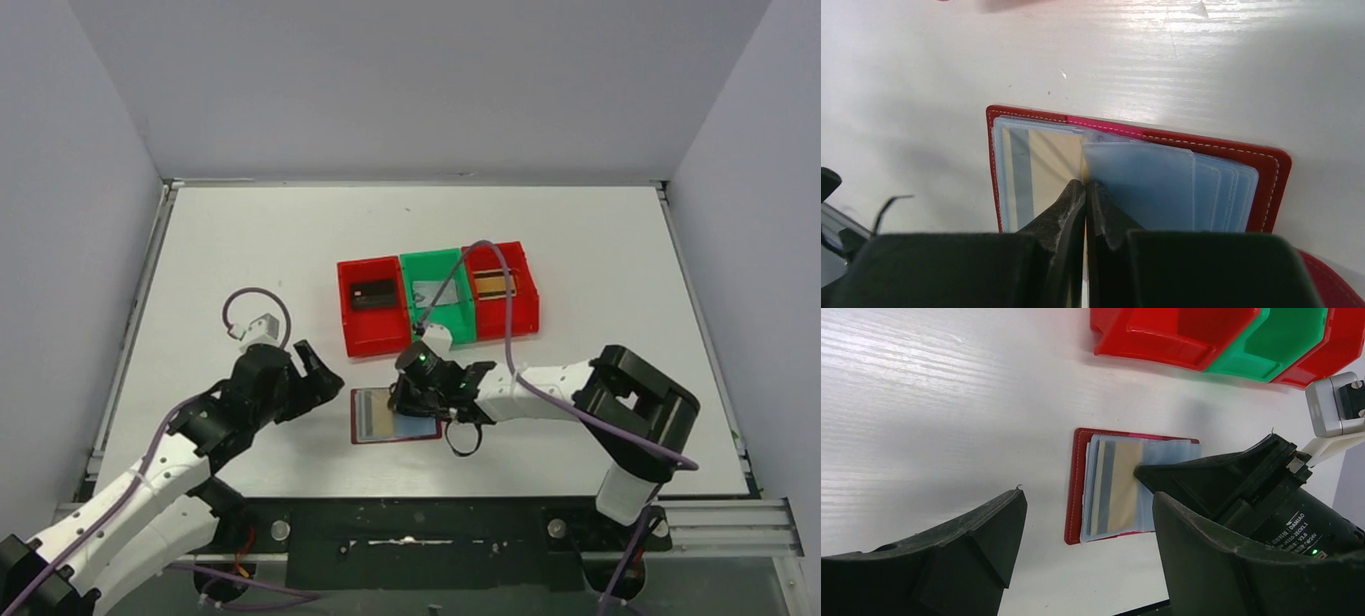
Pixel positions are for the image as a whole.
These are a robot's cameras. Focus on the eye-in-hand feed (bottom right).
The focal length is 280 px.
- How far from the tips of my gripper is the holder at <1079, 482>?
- 9.5 cm
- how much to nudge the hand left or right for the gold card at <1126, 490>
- right 3.2 cm
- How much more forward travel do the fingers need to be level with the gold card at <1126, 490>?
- 7.0 cm
